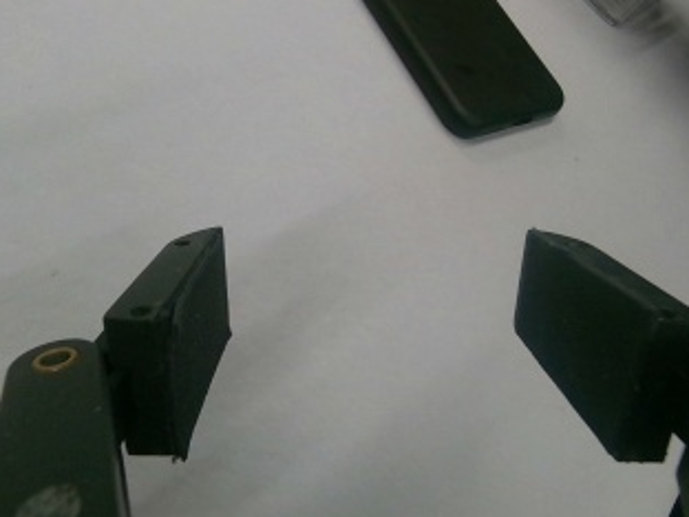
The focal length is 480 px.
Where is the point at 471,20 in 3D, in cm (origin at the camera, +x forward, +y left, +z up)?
(24.0, -6.3, 11.8)

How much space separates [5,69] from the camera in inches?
5.93

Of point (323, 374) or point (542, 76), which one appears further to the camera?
point (542, 76)

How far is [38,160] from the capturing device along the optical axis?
5.61 inches

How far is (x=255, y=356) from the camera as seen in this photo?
143mm

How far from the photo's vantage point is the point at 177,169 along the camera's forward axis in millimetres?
159

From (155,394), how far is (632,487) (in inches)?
7.05

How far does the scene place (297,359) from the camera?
14.8cm

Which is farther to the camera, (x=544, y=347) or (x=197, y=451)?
(x=197, y=451)

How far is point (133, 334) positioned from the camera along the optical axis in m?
0.067

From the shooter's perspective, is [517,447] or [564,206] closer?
[517,447]

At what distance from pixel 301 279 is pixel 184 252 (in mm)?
73

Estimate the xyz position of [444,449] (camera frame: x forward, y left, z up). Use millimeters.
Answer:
(154, -32, -61)

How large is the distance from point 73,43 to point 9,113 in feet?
0.122

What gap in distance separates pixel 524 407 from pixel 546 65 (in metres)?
0.192

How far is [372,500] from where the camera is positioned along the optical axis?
0.457ft

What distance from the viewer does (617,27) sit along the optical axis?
0.316 meters

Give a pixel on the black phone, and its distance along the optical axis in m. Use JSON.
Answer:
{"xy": [462, 56], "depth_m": 0.226}
